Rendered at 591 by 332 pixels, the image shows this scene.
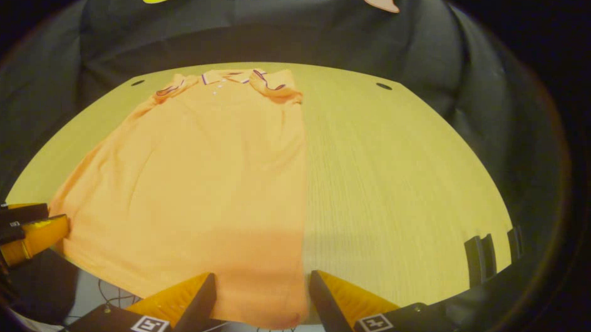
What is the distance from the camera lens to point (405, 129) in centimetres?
34.6

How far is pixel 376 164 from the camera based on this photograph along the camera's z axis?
0.253 meters

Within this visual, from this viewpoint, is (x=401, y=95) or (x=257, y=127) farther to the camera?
(x=401, y=95)

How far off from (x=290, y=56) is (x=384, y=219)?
26.90 inches

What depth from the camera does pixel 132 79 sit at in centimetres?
54.7

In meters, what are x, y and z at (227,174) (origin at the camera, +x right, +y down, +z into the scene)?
(-0.072, 0.010, 0.205)

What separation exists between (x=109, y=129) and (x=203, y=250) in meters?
0.361

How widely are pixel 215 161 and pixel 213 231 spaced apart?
99mm

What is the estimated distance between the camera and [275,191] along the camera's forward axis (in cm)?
19.7

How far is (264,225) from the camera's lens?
16.7 centimetres

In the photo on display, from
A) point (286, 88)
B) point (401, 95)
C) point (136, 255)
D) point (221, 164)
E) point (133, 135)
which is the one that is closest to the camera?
point (136, 255)

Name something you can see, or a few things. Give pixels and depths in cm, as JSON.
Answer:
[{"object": "shirt", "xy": [198, 173], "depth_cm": 20.1}]

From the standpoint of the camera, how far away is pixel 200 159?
21.7cm

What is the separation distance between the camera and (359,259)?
0.152 metres

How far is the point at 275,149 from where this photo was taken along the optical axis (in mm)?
246

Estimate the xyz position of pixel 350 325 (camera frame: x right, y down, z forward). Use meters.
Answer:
(0.031, 0.081, 0.062)

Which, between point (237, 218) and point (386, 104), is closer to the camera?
point (237, 218)

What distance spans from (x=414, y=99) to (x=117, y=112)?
0.823m
